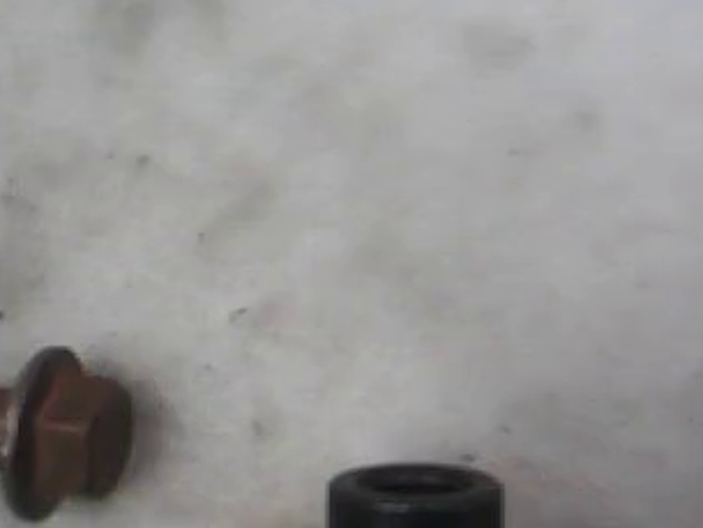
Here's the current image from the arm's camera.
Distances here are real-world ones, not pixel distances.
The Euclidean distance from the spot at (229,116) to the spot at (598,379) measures 2.2 inches.
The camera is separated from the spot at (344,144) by 5.4 inches.
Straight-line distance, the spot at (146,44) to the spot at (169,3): 0.2 inches.
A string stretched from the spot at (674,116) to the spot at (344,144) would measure 1.6 inches.
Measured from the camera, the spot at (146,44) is 5.4 inches away.
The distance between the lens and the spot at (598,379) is 5.5 inches.
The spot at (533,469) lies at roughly 5.5 inches from the camera.
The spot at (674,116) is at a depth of 5.3 inches.
